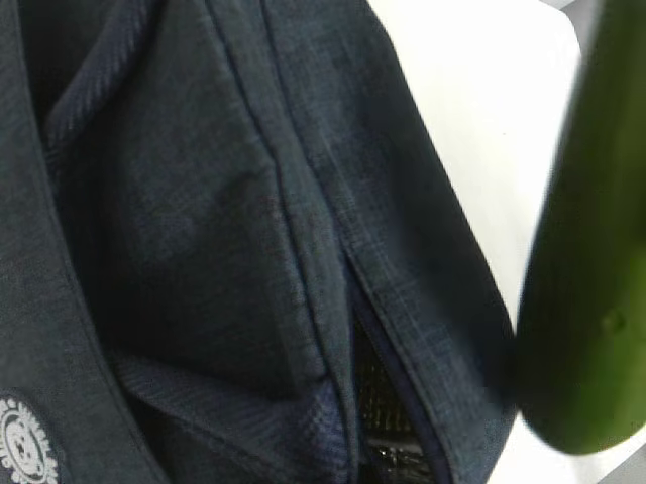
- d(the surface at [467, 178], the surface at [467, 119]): 0.076 meters.
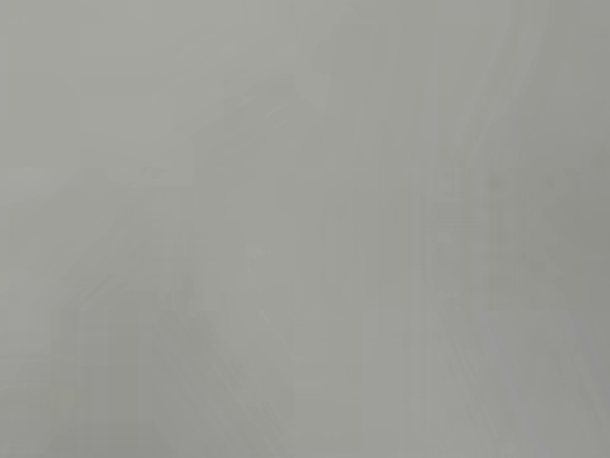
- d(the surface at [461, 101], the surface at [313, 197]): 0.117 meters.
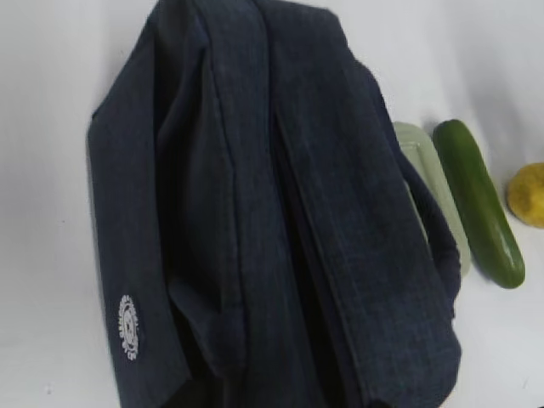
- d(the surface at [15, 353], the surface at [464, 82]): 0.534 meters.
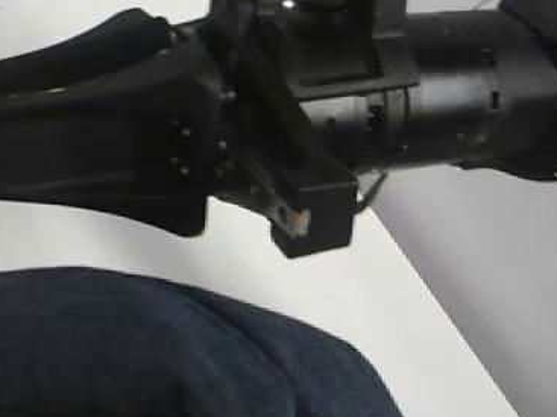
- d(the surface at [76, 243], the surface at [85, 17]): 0.223 meters.
